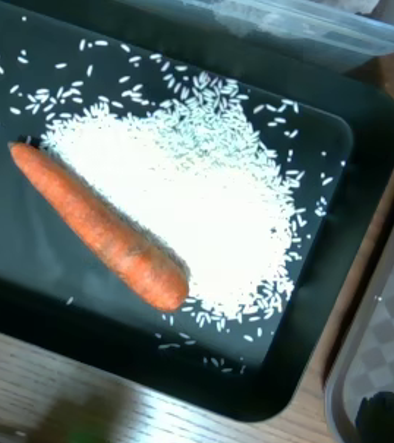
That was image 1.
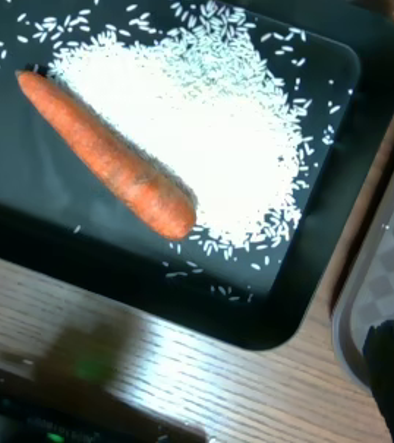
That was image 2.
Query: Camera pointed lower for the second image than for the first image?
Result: yes
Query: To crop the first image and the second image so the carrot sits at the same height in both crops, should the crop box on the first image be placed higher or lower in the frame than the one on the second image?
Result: lower
